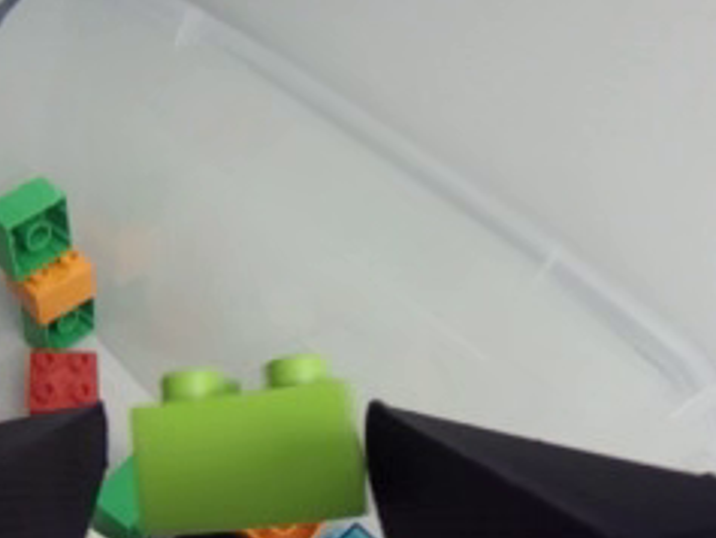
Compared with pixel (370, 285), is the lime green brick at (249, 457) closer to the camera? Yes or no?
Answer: yes
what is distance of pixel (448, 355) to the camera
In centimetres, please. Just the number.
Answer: 21.0
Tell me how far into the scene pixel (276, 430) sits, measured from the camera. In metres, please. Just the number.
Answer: 0.099
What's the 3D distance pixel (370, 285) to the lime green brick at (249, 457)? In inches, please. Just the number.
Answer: 4.8
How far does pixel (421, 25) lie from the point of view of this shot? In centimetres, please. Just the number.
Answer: 45.6
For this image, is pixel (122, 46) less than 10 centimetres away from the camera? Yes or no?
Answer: no
